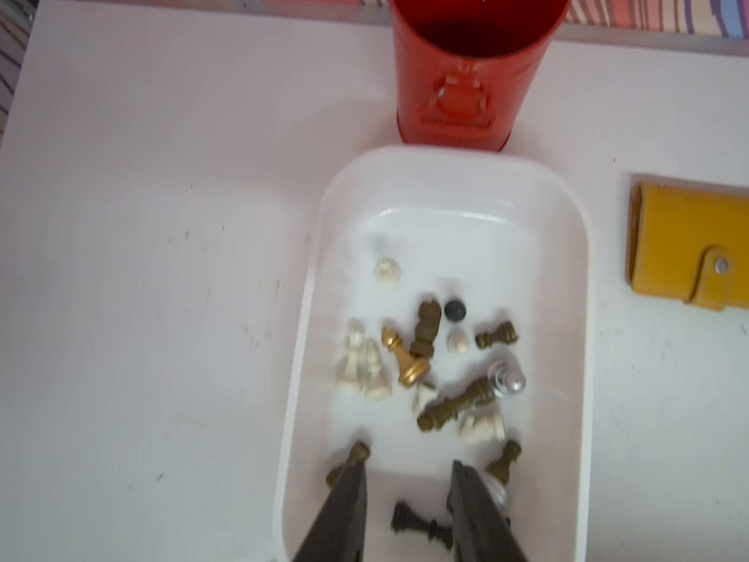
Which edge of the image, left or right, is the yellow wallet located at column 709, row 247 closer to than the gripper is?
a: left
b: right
b: right
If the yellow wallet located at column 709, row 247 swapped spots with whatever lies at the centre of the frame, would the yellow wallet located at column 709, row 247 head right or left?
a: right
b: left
b: left
